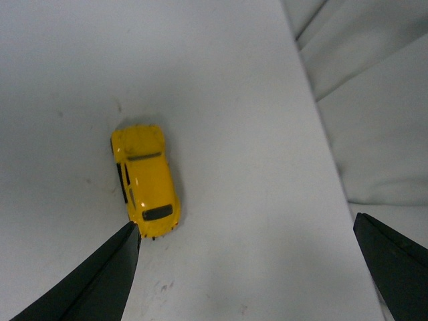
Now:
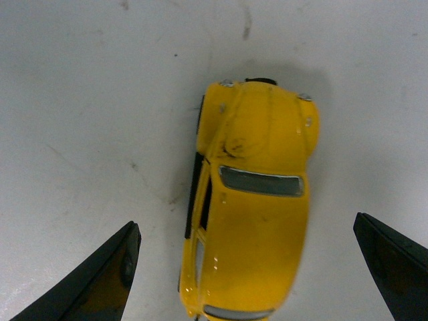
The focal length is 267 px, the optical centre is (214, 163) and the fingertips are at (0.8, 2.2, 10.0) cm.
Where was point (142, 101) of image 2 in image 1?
[82, 152]
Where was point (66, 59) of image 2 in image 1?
[38, 146]
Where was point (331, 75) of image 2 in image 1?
[163, 114]
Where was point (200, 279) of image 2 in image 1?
[136, 204]
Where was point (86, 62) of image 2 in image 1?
[49, 144]
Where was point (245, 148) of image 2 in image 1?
[134, 148]
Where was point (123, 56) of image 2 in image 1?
[66, 135]
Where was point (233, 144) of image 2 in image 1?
[128, 148]
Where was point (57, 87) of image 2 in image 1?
[38, 159]
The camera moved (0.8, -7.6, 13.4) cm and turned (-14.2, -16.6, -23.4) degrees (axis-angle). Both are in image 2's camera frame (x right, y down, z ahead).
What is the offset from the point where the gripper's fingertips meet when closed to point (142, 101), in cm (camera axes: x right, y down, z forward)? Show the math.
Match in image 1: (82, 152)
Lens distortion: small
With the camera's turn undone = (82, 152) rotated by (14.2, 16.6, 23.4) degrees = (189, 53)
Disparity in y = 53 - 101 = -48 px
Pixels from centre = 53 - 163 = -110 px
Depth = (focal length * move down - pixels from centre * move ahead) / disparity = (267 * (-7.6) - (-110) * 13.4) / (-48) = (-2029.2 - (-1474)) / (-48) = -555.2 / (-48) = 11.6 cm
Right of the camera = (x - centre x) * depth / focal length = (142 - 214) * 11.6 / 267 = -3.1 cm
Down from the camera = (y - centre y) * depth / focal length = (101 - 163) * 11.6 / 267 = -2.7 cm
From the fingertips = (right, down, depth) - fingertips = (-3.1, -2.7, 11.6) - (0.8, 2.2, 10.0) = (-3.9, -4.9, 1.6) cm
Would the fingertips close on that exact spot? no
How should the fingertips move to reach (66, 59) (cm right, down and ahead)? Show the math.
Match in image 1: (38, 146)
Lens distortion: small
With the camera's turn undone = (38, 146) rotated by (14.2, 16.6, 23.4) degrees = (156, 34)
Disparity in x = 156 - 66 = 90 px
Pixels from centre = 156 - 214 = -58 px
Depth = (focal length * move right - pixels from centre * move ahead) / disparity = (267 * 0.8 - (-58) * 13.4) / 90 = (213.6 - (-777.2)) / 90 = 990.8 / 90 = 11.0 cm
Right of the camera ≈ -6.2 cm
Down from the camera ≈ -4.4 cm
From the fingertips = (right, down, depth) - fingertips = (-6.2, -4.4, 11.0) - (0.8, 2.2, 10.0) = (-7.0, -6.6, 1.0) cm
Would the fingertips close on that exact spot? no
